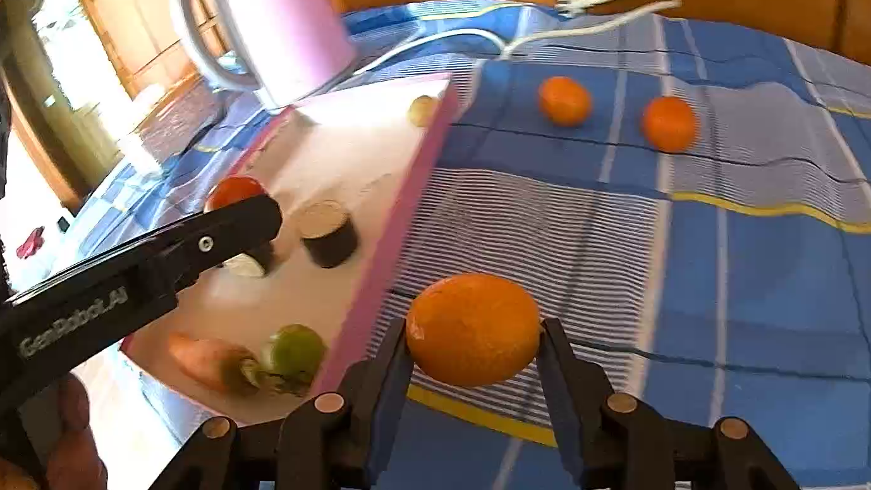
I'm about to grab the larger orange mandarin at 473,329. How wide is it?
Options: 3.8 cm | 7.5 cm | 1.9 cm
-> 3.8 cm
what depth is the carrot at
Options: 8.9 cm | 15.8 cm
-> 15.8 cm
